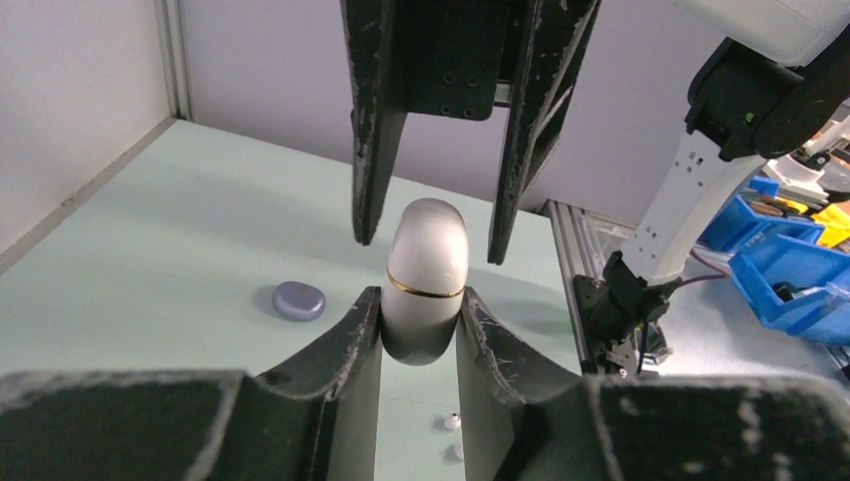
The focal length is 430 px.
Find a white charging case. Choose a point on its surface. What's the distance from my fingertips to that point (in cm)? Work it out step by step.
Where the fingertips would meet: pixel (423, 296), depth: about 14.9 cm
White charging case: pixel (426, 257), depth: about 11.5 cm
Forward = object depth - fingertip depth = 11.5 - 14.9 = -3.4 cm
Right of the fingertips: about 0.1 cm
Down from the fingertips: about -1.5 cm
Straight-line distance = sqrt(forward^2 + right^2 + down^2) = sqrt((-3.4)^2 + 0.1^2 + (-1.5)^2) = 3.7 cm
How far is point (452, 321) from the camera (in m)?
0.124
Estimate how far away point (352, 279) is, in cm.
60.0
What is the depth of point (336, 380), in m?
0.073
